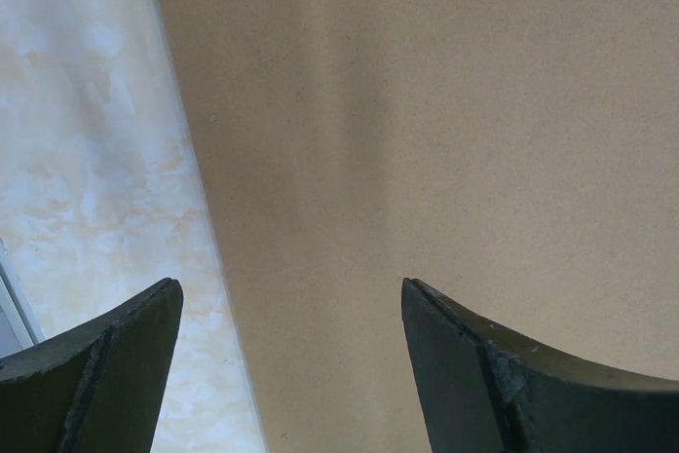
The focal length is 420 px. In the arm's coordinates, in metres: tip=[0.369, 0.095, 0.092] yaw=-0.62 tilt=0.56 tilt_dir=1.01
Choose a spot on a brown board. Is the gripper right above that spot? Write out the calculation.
Brown board: at (455, 146)
Where the gripper would land: (295, 228)
Gap right in the image ≈ 0.076 m
Gap up in the image ≈ 0.043 m
Image right, in the arm's axes = (cos(yaw), sin(yaw)) = (cos(-0.62), sin(-0.62)) = (0.814, -0.581)
Image up, in the arm's axes = (-sin(yaw), cos(yaw)) = (0.581, 0.814)
Move = gap right × image right + gap up × image up = 0.076 × (0.814, -0.581) + 0.043 × (0.581, 0.814) = (0.087, -0.009) m
Goal = tip + move = (0.369, 0.095) + (0.087, -0.009) = (0.456, 0.086) m
Length of the move = √(0.087² + (-0.009)²) = 0.087 m
Lined up (within 0.02 m)? 0.087 ≥ 0.02, so no
